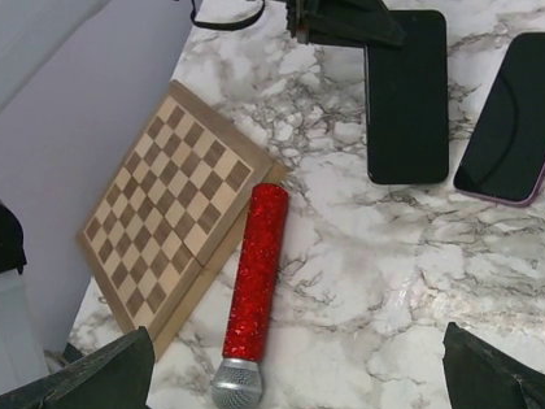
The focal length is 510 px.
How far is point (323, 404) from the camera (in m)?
0.462
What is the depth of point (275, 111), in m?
0.611
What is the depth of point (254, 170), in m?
0.566
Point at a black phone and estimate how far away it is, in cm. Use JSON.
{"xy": [408, 104], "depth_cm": 43.5}
